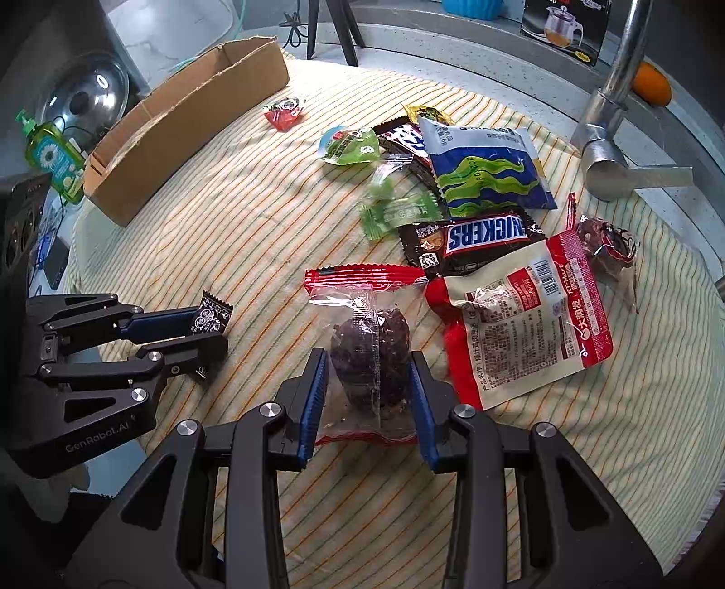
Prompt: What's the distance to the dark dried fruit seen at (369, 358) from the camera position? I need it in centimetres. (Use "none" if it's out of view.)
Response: 10.1 centimeters.

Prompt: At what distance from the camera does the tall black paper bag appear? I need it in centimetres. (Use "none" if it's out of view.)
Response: none

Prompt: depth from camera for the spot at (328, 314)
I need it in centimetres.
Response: 11.4 centimeters.

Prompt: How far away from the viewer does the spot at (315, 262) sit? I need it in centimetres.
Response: 16.4 centimeters.

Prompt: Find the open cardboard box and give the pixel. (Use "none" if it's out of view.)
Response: (181, 123)

